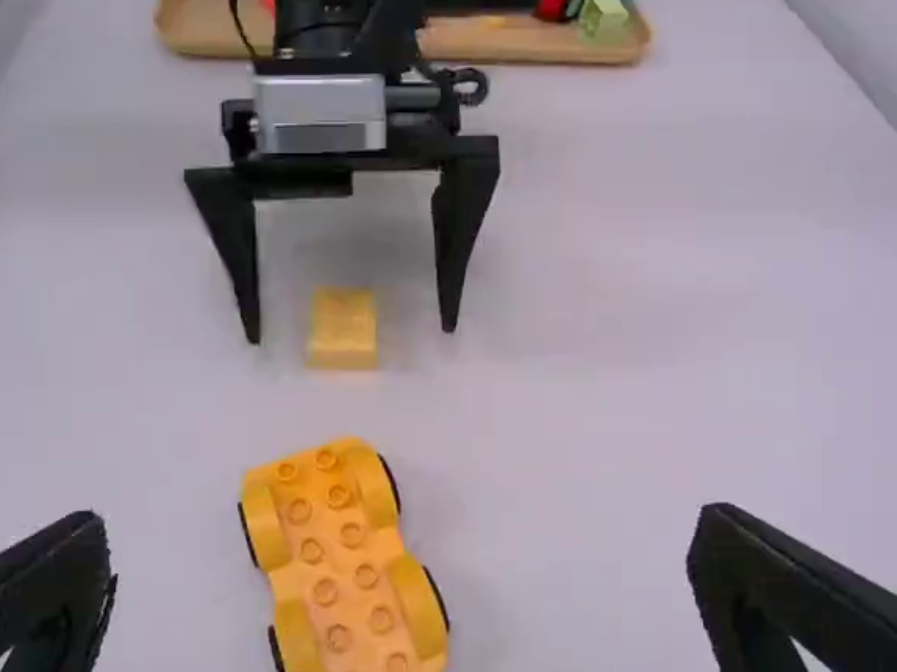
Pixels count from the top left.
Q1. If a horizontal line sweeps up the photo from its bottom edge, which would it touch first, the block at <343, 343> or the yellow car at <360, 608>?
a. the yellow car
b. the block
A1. a. the yellow car

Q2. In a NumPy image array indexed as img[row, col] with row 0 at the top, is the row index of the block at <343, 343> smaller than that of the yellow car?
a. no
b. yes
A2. b. yes

